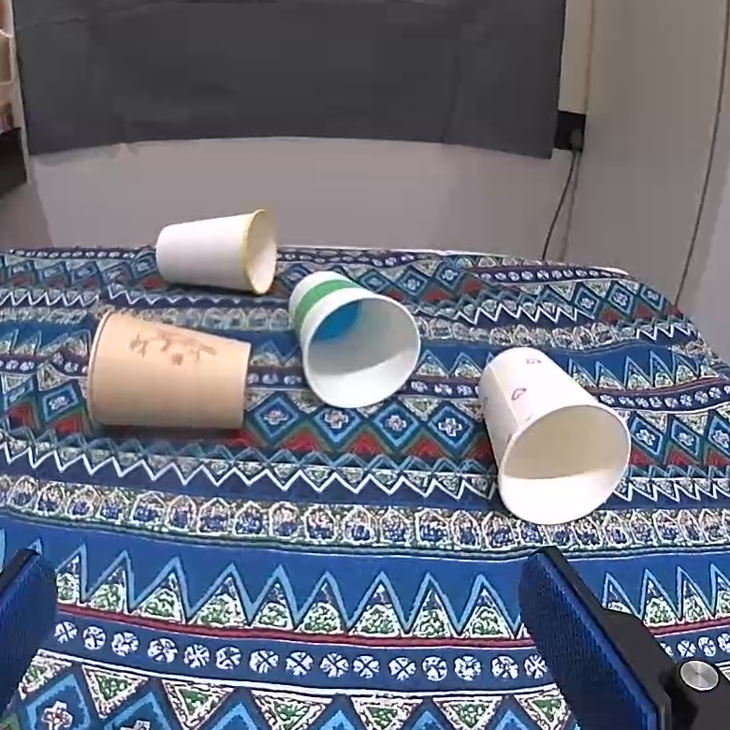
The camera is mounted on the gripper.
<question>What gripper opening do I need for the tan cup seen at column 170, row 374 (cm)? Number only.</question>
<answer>6.0</answer>
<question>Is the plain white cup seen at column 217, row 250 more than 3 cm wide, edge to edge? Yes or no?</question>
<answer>Yes.</answer>
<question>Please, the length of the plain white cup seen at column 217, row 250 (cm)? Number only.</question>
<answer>11.0</answer>
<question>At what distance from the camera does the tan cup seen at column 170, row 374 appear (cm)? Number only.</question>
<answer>31.3</answer>
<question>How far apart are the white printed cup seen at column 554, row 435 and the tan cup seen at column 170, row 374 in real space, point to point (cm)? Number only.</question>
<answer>21.6</answer>
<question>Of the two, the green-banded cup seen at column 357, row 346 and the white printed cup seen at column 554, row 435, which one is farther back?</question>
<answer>green-banded cup</answer>
